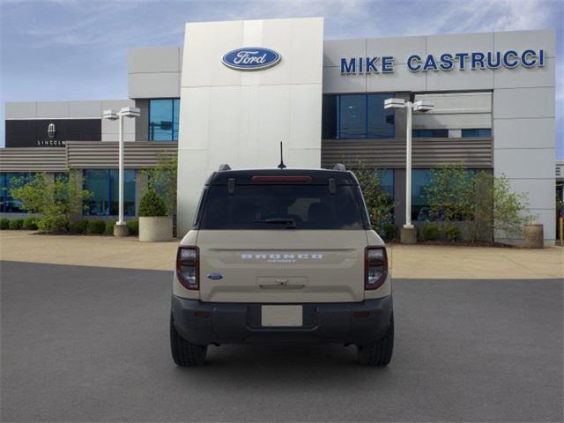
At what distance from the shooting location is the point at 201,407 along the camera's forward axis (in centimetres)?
392

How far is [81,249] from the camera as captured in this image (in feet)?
54.4

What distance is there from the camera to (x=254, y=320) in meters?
4.23

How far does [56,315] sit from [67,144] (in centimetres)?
1991

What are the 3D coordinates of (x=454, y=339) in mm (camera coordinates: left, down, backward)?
(-2003, 1491, -6039)

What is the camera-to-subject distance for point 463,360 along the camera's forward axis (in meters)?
5.20

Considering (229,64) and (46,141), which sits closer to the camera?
(229,64)

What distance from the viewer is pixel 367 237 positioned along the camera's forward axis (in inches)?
171

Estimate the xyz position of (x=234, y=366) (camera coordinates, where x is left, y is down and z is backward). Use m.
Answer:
(0.45, 1.49, -4.99)

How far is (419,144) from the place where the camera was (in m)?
22.1

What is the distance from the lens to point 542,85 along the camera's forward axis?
2102cm

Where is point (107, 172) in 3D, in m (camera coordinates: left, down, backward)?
(8.54, -1.91, -25.34)

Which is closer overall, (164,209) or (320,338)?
(320,338)

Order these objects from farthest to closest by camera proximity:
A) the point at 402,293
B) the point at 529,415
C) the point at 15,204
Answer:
the point at 15,204
the point at 402,293
the point at 529,415

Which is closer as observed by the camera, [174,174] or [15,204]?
[174,174]

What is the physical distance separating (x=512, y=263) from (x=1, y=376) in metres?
12.9

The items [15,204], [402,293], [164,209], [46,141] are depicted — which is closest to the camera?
[402,293]

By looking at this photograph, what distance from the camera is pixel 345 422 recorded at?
365 cm

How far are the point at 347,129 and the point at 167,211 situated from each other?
8.84m

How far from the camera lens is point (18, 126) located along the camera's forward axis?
45125 millimetres

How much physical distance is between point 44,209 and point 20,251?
27.2 feet

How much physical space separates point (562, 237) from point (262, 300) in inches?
843

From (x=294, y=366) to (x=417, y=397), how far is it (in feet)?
4.22
